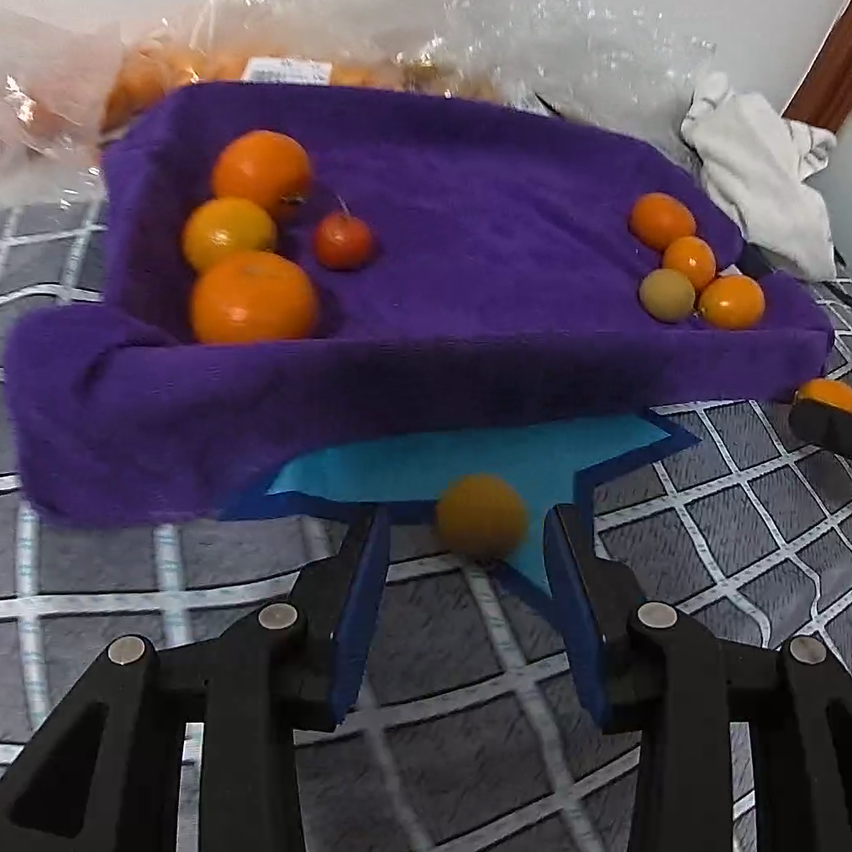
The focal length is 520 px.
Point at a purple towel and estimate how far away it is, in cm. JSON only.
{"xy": [496, 306], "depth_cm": 21.4}
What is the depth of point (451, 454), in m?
0.164
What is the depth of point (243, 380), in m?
0.119
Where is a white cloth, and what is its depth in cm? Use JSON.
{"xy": [761, 158], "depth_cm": 35.1}
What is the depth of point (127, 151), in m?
0.166
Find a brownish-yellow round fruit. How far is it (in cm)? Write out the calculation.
Location: (481, 514)
Opposite edges: (436, 511), (528, 522)
Size in pixels = sqrt((528 - 436)^2 + (522 - 511)^2) = 93 px
Real size: about 2.6 cm
Distance from the camera = focal length * real size / size in pixels = 520 * 2.6 / 93 = 14.5 cm
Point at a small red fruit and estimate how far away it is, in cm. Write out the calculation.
Location: (341, 244)
Opposite edges: (313, 241), (374, 241)
Size in pixels = 374 - 313 = 61 px
Real size: about 2.4 cm
Distance from the camera = focal length * real size / size in pixels = 520 * 2.4 / 61 = 20.5 cm
